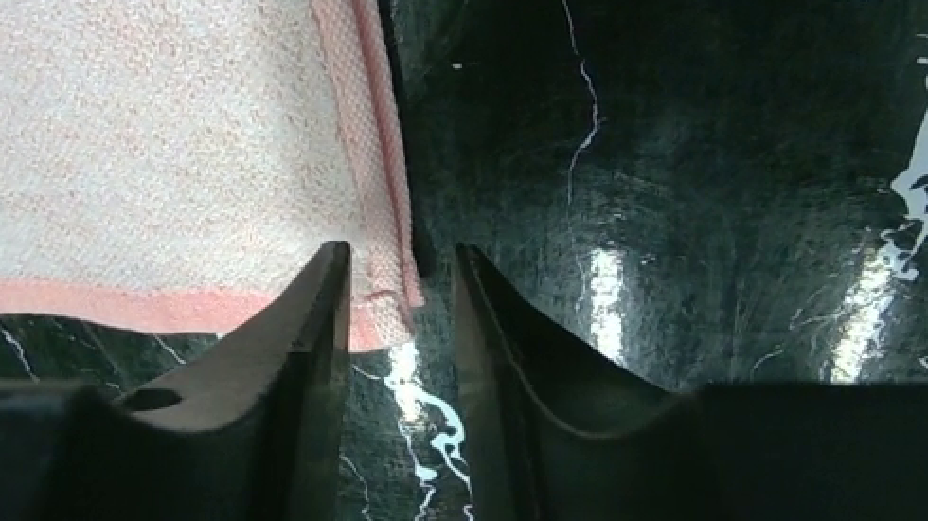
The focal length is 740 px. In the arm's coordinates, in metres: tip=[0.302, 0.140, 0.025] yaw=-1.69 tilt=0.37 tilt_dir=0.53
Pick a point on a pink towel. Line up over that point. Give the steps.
Pink towel: pixel (95, 95)
Going straight down, the gripper lands at: (415, 221)
Gap right in the picture ≈ -0.068 m
Gap up in the picture ≈ 0.026 m
Picture right, in the arm's axes = (cos(yaw), sin(yaw)) = (cos(-1.69), sin(-1.69)) = (-0.119, -0.993)
Picture up, in the arm's axes = (-sin(yaw), cos(yaw)) = (0.993, -0.119)
Move = gap right × picture right + gap up × picture up = -0.068 × (-0.119, -0.993) + 0.026 × (0.993, -0.119) = (0.034, 0.064) m
Target = tip + move = (0.302, 0.140) + (0.034, 0.064) = (0.336, 0.204) m
Distance to move = √(0.034² + 0.064²) = 0.072 m
Already lined up (within 0.02 m)? 0.072 ≥ 0.02, so no
